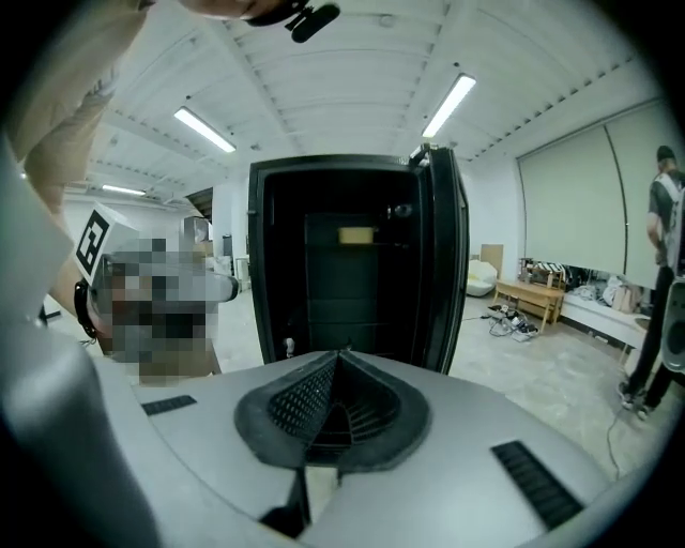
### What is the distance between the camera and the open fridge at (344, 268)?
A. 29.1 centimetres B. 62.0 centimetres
B. 62.0 centimetres

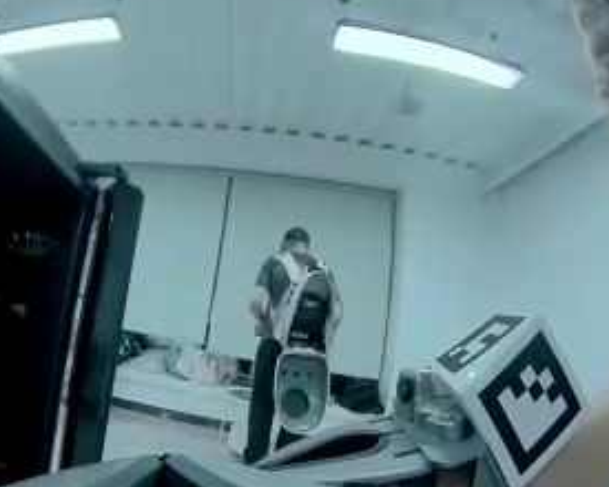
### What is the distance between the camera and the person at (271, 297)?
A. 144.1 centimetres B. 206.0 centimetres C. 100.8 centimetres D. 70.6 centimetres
B. 206.0 centimetres

